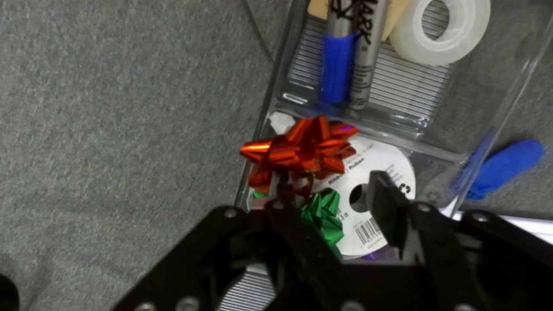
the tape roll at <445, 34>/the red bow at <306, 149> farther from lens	The tape roll
